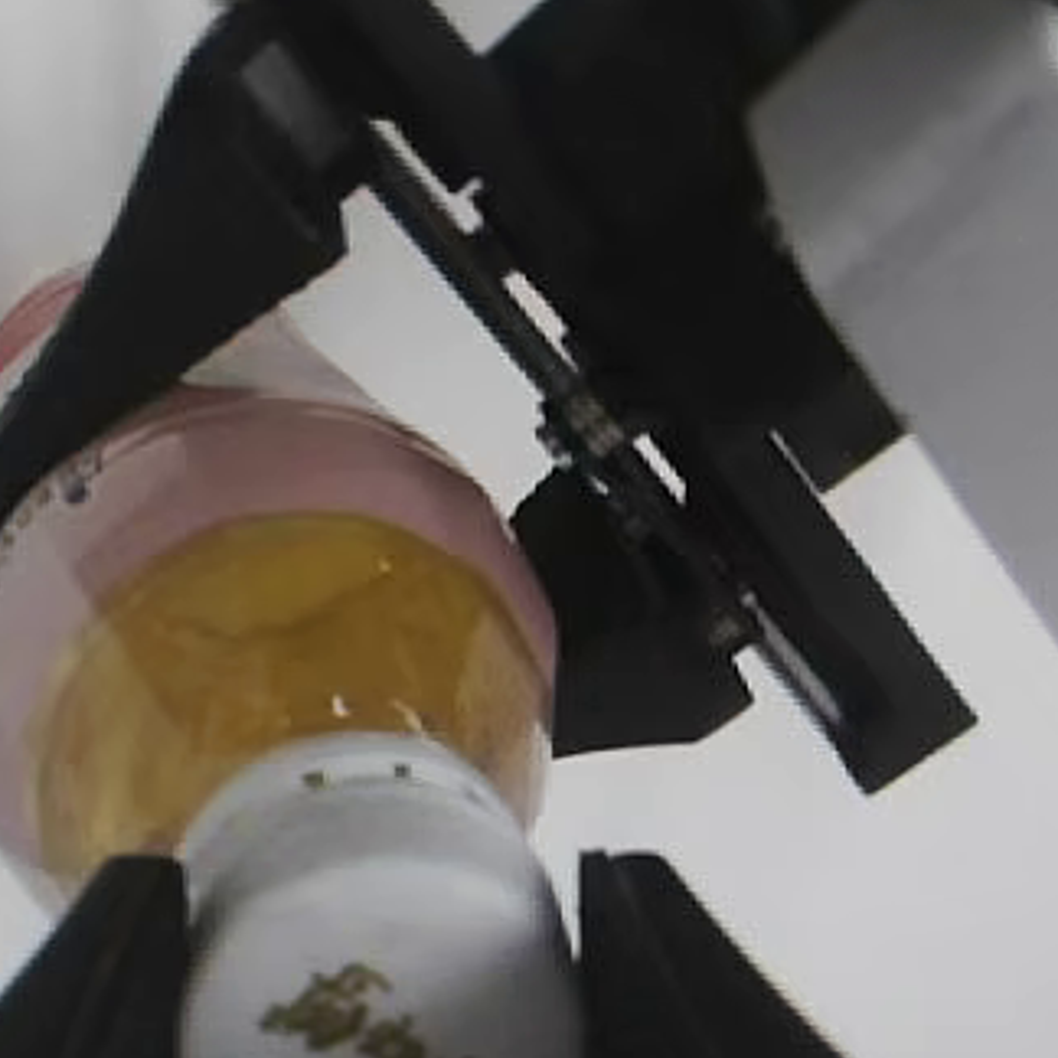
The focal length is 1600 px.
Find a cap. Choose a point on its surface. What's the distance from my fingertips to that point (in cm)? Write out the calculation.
Where the fingertips would meet: at (387, 989), depth ≈ 12.1 cm
Cap: at (383, 1020), depth ≈ 11.0 cm
Forward = object depth - fingertip depth = 11.0 - 12.1 = -1.1 cm
Right of the fingertips ≈ 0.0 cm
Down from the fingertips ≈ 0.0 cm
Straight-line distance = sqrt(forward^2 + right^2 + down^2) = sqrt((-1.1)^2 + 0.0^2 + 0.0^2) = 1.1 cm
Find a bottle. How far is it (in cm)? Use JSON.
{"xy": [347, 824], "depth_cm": 11.3}
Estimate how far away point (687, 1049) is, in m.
0.090
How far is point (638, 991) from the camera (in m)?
0.100
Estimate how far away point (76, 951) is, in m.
0.102
